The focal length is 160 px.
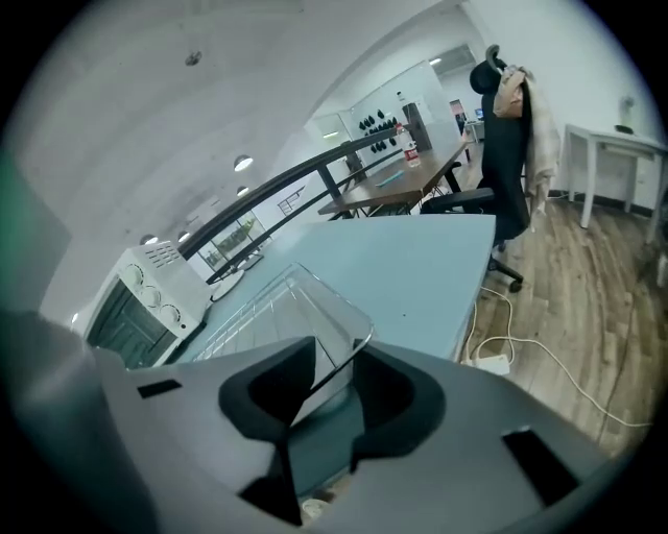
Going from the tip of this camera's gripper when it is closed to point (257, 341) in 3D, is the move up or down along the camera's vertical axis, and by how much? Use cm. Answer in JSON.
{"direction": "down", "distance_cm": 4.6}

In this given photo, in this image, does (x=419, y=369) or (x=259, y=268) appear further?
(x=259, y=268)

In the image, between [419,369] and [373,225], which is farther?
[373,225]

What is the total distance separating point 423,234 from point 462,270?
0.086m

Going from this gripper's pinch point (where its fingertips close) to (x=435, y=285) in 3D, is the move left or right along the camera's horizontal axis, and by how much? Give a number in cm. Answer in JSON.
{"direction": "right", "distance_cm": 9.6}

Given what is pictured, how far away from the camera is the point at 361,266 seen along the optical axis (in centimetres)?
20.4

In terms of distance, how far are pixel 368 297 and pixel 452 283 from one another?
0.079m

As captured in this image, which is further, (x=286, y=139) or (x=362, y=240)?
(x=286, y=139)

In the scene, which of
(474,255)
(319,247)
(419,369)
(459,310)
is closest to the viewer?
(419,369)

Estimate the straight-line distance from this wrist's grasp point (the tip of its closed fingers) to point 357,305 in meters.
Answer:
0.058

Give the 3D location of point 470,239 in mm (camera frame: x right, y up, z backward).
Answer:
(148, 28, -141)

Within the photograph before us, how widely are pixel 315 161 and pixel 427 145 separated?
1.466 meters

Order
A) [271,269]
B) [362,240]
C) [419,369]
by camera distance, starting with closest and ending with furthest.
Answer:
[419,369]
[362,240]
[271,269]

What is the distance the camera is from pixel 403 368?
0.204 ft

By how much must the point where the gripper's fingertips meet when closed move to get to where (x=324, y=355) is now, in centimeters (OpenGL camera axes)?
(-0.3, -2.9, -2.5)

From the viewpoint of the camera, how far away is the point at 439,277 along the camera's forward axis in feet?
0.421

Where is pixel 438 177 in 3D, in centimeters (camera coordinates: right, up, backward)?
(33.7, 28.5, -42.1)

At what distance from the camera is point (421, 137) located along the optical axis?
1332 mm

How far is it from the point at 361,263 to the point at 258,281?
28.7 centimetres

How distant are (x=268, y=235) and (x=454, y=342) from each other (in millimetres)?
899

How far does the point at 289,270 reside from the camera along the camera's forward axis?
0.313 meters

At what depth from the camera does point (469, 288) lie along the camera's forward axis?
0.342 feet

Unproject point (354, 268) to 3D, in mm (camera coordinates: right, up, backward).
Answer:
(25, -5, -208)

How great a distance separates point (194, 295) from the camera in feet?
1.167

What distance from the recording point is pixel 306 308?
18.7cm

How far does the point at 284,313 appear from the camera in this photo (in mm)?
203

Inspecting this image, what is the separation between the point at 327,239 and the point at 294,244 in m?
0.153
